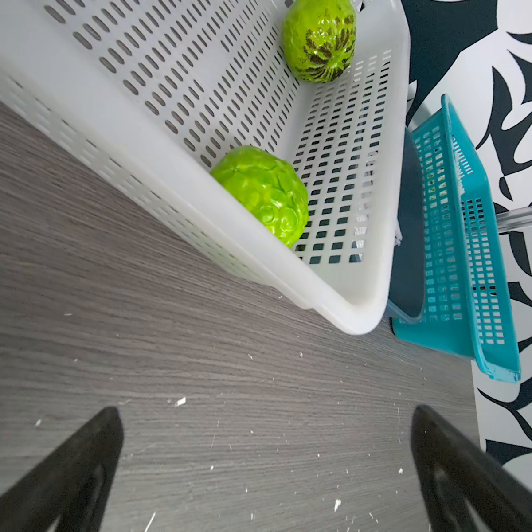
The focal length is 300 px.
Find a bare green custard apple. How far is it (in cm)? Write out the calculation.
Pixel: (319, 25)
Edges: (282, 41), (354, 41)
Size in pixels = 354 − 282 = 72 px
Physical size ≈ 7.1 cm
Depth = focal length × physical size ÷ size in pixels = 300 × 7.1 ÷ 72 = 29.6 cm
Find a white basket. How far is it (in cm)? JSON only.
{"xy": [150, 84], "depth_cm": 20.5}
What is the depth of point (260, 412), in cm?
22.8
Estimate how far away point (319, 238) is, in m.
0.215
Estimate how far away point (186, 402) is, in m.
0.187
